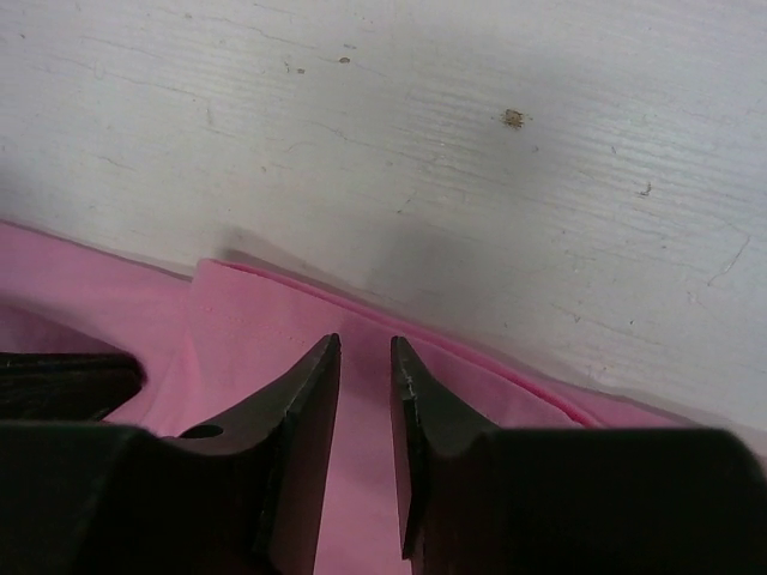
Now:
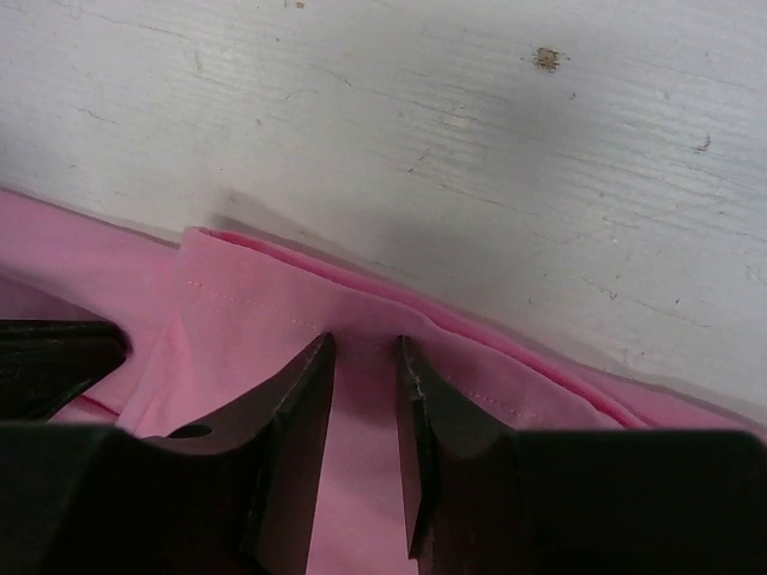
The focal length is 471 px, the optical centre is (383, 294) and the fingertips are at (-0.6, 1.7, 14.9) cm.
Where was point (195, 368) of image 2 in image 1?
[206, 389]
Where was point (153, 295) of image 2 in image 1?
[167, 323]
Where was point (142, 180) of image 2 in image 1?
[156, 219]
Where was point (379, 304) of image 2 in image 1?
[373, 329]
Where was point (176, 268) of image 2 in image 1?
[189, 296]
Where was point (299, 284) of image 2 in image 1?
[299, 306]
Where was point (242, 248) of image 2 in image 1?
[250, 275]
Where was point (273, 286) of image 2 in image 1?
[277, 309]
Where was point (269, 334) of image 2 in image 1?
[271, 354]
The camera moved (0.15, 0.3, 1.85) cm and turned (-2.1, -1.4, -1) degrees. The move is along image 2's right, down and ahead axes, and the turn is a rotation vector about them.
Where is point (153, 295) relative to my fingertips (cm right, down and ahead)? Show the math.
Match in image 1: (167, 323)
Lens distortion: small
With the camera's turn undone = (167, 323) rotated by (2.1, 1.4, 1) degrees = (181, 302)
Disparity in x = 181 - 153 = 28 px
Pixels from centre = 181 - 383 = -202 px
Depth = (focal length * move right - pixels from centre * move ahead) / disparity = (471 * 0.15 - (-202) * 1.85) / 28 = (70.65 - (-373.7)) / 28 = 444.35 / 28 = 15.9 cm
Right of the camera = (x - centre x) * depth / focal length = (153 - 383) * 15.9 / 471 = -7.8 cm
Down from the camera = (y - centre y) * depth / focal length = (295 - 294) * 15.9 / 471 = 0.0 cm
Offset = (right, down, depth) - fingertips = (-7.8, 0.0, 15.9) - (-0.6, 1.7, 14.9) = (-7.2, -1.7, 1.0) cm
Is that point where the fingertips would close? no
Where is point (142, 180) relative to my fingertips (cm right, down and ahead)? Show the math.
Match in image 1: (156, 219)
Lens distortion: small
With the camera's turn undone = (156, 219) rotated by (2.1, 1.4, 1) degrees = (170, 198)
Disparity in x = 170 - 142 = 28 px
Pixels from centre = 170 - 383 = -213 px
Depth = (focal length * move right - pixels from centre * move ahead) / disparity = (471 * 0.15 - (-213) * 1.85) / 28 = (70.65 - (-394.05)) / 28 = 464.7 / 28 = 16.6 cm
Right of the camera = (x - centre x) * depth / focal length = (142 - 383) * 16.6 / 471 = -8.5 cm
Down from the camera = (y - centre y) * depth / focal length = (180 - 294) * 16.6 / 471 = -4.0 cm
Offset = (right, down, depth) - fingertips = (-8.5, -4.0, 16.6) - (-0.6, 1.7, 14.9) = (-7.9, -5.7, 1.7) cm
Is that point where the fingertips would close? no
